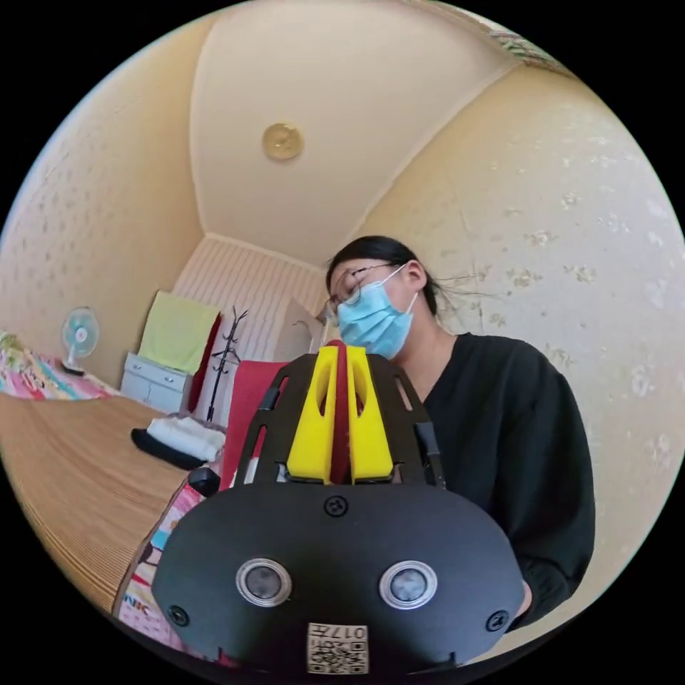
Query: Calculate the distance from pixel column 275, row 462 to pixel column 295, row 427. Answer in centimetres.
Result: 1.6 cm
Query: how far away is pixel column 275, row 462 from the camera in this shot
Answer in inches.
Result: 2.4 in
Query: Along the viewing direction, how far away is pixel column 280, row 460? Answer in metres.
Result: 0.062 m
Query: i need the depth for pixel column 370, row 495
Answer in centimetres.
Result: 4.8 cm
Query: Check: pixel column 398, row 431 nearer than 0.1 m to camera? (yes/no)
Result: yes
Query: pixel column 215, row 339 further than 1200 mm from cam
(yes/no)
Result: yes
